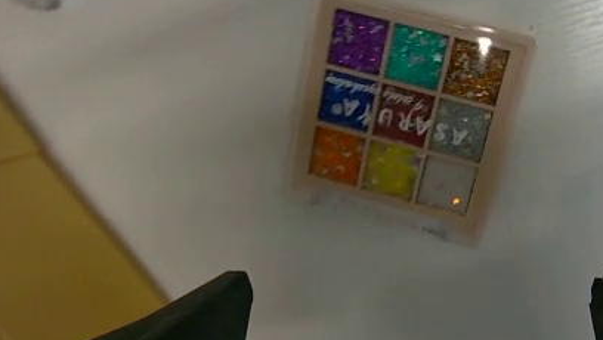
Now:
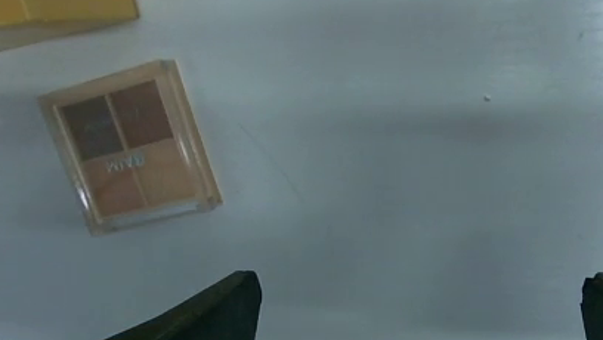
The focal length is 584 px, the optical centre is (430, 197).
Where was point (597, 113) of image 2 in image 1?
out of view
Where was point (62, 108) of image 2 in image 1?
out of view
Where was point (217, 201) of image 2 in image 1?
out of view
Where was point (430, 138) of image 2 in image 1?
out of view
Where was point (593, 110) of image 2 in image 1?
out of view
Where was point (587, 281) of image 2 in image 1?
on the gripper
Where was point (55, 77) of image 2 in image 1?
out of view
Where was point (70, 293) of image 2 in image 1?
out of view
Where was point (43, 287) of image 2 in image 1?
out of view
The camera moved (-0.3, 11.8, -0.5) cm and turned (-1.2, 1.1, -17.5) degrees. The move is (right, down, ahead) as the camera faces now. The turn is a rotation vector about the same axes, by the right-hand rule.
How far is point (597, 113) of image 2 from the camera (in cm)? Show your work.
In image 1: out of view, so can't triangulate
Depth ~ 21.7 cm
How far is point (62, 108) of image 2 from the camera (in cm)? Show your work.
In image 1: out of view, so can't triangulate
Depth ~ 26.5 cm
